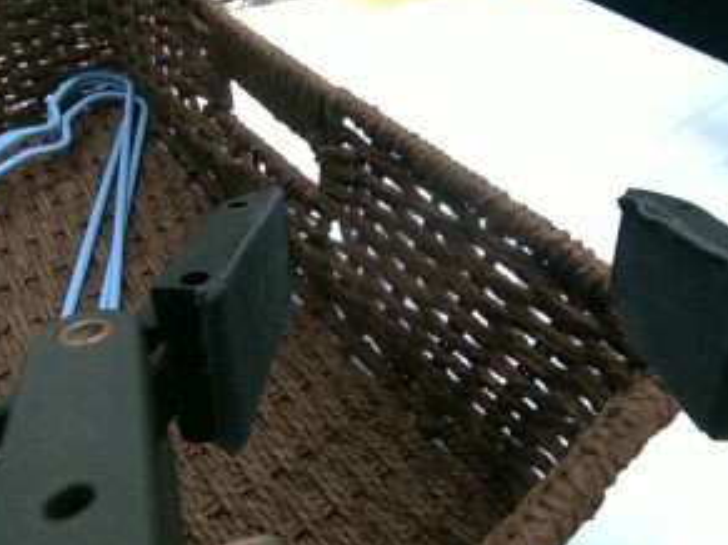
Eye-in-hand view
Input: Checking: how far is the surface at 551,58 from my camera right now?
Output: 0.507m.
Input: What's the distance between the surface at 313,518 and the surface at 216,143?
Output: 0.183m.
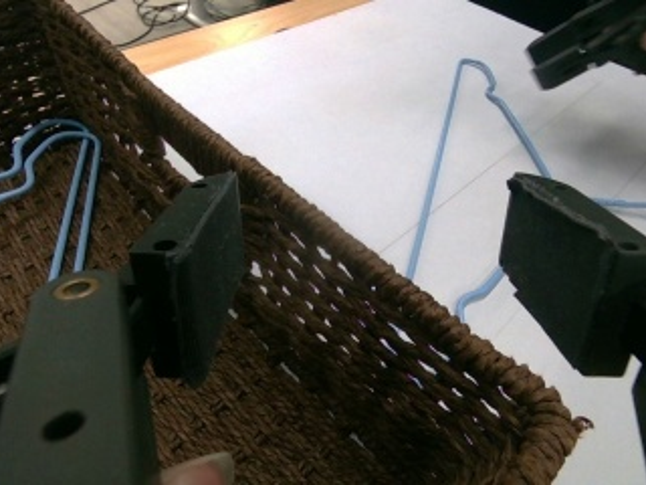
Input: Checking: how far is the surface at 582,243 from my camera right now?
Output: 0.082m.
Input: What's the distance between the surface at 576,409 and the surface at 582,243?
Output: 0.202m.
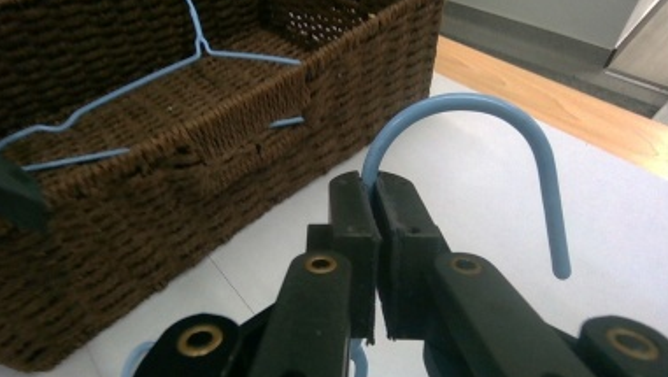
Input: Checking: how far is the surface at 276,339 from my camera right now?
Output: 0.052m.
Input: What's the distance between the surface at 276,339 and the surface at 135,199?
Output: 0.182m.
